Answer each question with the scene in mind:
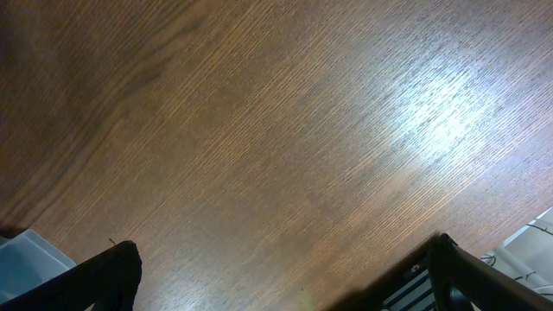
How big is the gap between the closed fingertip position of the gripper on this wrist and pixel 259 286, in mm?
249

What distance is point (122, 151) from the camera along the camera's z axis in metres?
0.251

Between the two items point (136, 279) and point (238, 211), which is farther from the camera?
point (238, 211)

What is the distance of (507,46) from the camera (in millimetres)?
239

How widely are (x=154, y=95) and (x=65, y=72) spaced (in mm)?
71

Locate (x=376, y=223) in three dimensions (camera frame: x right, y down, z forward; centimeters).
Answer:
(10.8, 7.3, 29.5)

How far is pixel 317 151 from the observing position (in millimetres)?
262

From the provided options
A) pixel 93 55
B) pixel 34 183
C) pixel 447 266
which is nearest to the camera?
pixel 447 266

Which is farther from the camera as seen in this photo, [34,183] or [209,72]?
[34,183]

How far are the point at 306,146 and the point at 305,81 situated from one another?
2.31 inches

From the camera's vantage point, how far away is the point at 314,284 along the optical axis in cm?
31.9

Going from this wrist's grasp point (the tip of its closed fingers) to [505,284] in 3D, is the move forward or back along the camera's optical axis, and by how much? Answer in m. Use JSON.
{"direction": "back", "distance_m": 0.030}

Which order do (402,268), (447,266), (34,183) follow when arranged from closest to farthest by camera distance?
(447,266), (34,183), (402,268)

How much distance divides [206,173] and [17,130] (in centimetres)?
16.4

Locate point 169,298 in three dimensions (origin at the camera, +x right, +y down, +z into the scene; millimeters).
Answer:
(-117, 162, 313)

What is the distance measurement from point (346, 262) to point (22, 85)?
1.135 feet

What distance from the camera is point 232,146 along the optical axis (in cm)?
25.5

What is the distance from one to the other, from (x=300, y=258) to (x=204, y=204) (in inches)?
4.74

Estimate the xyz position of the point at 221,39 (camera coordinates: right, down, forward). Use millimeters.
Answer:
(-42, -92, 223)

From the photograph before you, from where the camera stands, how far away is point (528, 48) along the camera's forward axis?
24.0 cm

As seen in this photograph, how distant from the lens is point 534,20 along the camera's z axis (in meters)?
0.232

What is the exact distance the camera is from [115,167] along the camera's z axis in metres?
0.255

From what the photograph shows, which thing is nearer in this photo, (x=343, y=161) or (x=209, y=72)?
(x=209, y=72)

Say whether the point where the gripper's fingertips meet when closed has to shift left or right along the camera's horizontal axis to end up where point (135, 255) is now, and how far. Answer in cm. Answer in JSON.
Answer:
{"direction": "left", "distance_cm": 4.6}

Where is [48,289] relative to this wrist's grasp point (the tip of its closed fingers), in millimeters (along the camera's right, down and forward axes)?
(-51, -4, -32)

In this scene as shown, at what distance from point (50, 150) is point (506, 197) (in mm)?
450

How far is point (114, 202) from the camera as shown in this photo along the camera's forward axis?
0.268 m
